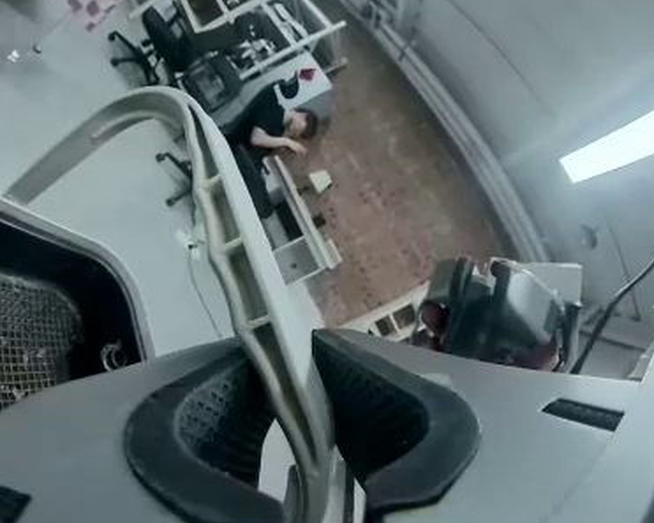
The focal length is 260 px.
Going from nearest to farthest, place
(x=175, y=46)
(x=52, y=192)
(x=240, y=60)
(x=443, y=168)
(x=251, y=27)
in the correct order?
(x=52, y=192), (x=175, y=46), (x=251, y=27), (x=240, y=60), (x=443, y=168)

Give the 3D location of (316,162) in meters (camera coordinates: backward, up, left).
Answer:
(-2.563, 0.996, 0.092)

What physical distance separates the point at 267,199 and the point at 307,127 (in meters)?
0.603

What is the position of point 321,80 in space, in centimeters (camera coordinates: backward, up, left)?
(-193.4, 153.7, 0.4)

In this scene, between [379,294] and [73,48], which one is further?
[379,294]

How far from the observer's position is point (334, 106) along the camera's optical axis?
2.498 m

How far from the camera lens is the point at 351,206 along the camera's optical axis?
257.8 cm

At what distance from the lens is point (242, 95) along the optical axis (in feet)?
6.509

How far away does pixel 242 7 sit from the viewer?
1826mm

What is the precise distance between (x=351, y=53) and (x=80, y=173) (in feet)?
9.555

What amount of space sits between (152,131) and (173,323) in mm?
1377

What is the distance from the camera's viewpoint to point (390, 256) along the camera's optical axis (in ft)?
8.491

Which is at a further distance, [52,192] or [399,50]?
[399,50]

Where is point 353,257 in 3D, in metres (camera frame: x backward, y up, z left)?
(-2.617, 0.031, -0.258)

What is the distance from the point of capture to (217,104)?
2.050 m

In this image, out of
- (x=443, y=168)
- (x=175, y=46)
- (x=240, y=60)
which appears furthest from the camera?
(x=443, y=168)

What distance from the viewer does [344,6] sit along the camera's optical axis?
2304 millimetres

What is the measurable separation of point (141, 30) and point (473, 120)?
141.87 inches

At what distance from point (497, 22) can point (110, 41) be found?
9.792 feet

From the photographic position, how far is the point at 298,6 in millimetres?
2080

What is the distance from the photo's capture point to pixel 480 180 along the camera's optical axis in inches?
95.53

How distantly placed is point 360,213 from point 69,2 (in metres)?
2.596

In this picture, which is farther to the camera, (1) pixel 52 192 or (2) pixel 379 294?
(2) pixel 379 294
